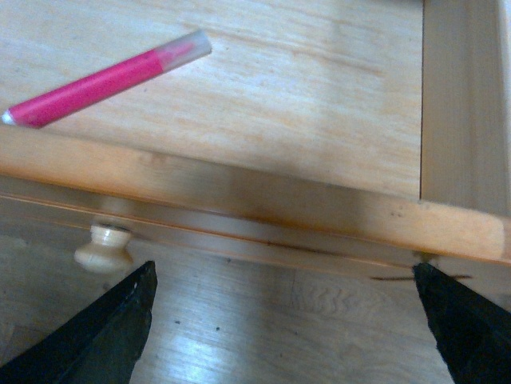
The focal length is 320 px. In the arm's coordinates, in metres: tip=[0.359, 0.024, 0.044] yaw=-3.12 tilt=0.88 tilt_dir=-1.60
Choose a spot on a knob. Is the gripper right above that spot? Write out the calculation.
Knob: pixel (104, 246)
Where the gripper would land: (243, 302)
Gap right in the picture ≈ -0.072 m
Gap up in the picture ≈ 0.013 m
Picture right, in the arm's axes = (cos(yaw), sin(yaw)) = (cos(-3.12), sin(-3.12)) = (-1.000, -0.022)
Picture up, in the arm's axes = (-sin(yaw), cos(yaw)) = (0.022, -1.000)
Move = gap right * picture right + gap up * picture up = -0.072 * (-1.000, -0.022) + 0.013 * (0.022, -1.000) = (0.072, -0.011) m
New position = tip + move = (0.359, 0.024) + (0.072, -0.011) = (0.431, 0.013) m
Length of the move = sqrt(0.072^2 + (-0.011)^2) = 0.073 m
Lined up (within 0.02 m)? 0.073 >= 0.02, so no
